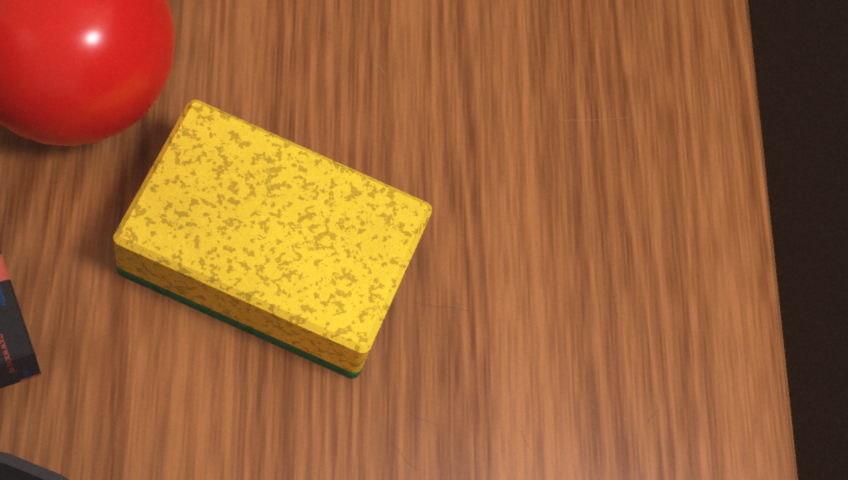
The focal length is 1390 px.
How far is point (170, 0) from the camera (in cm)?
50.0
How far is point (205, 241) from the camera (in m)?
0.43
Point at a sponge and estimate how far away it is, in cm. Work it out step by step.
Position in the image: (270, 238)
Edge pixels: (144, 181), (395, 293)
Span in pixels = sqrt((395 - 144)^2 + (293 - 181)^2) = 275 px
Real span ≈ 8.7 cm
Distance = focal length * real span / span in pixels = 1390 * 8.7 / 275 = 44.0 cm
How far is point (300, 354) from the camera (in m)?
0.45
